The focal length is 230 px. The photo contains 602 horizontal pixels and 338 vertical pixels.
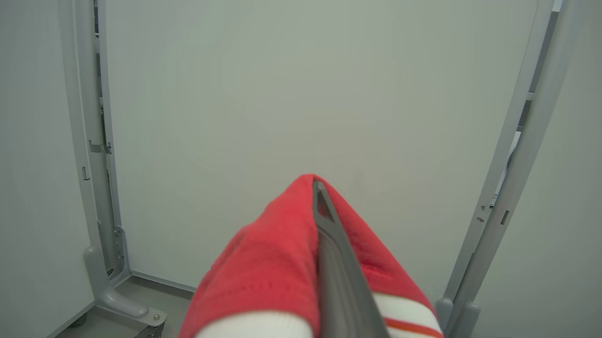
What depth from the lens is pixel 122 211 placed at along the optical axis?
0.704m

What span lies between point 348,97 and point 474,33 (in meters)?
0.270

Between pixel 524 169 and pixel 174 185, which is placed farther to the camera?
pixel 174 185

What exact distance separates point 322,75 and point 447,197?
1.312ft

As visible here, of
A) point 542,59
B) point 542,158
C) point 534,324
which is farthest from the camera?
point 534,324

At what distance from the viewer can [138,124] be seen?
0.620 m

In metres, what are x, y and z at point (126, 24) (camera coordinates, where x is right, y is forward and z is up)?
(-0.429, 0.548, 0.357)

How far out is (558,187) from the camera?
1.566 ft

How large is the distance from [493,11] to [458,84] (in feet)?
0.474

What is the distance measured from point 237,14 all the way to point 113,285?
86.9 cm

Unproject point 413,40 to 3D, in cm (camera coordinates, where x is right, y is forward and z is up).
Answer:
(22.8, 45.9, 26.0)

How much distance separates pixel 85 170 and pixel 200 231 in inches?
12.62

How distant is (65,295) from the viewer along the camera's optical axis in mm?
540

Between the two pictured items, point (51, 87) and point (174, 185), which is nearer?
point (51, 87)

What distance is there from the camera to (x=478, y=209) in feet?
1.724

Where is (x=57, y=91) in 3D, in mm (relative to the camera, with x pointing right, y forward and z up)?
(-519, 468, 165)

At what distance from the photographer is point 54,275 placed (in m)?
0.512

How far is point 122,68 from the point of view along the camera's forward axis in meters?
0.581

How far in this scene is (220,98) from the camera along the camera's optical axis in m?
0.561

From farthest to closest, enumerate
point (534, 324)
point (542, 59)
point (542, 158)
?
point (534, 324)
point (542, 158)
point (542, 59)

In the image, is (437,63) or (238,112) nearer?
(437,63)

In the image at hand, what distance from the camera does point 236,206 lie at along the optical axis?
630 millimetres

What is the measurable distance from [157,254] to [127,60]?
0.569 meters
